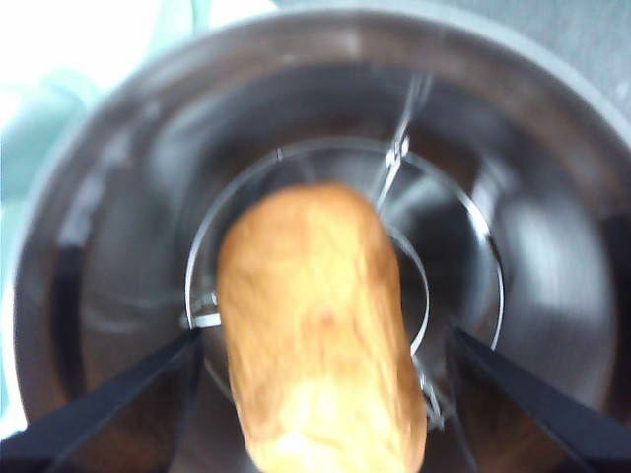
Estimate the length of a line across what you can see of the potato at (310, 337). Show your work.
Physical size ~ 4.5 cm
Edge pixels: (228, 353), (401, 320)
Size in pixels = sqrt((401 - 228)**2 + (353 - 320)**2) = 176 px
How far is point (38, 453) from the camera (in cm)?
6.8
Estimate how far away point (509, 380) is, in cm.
9.0
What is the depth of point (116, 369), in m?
0.133
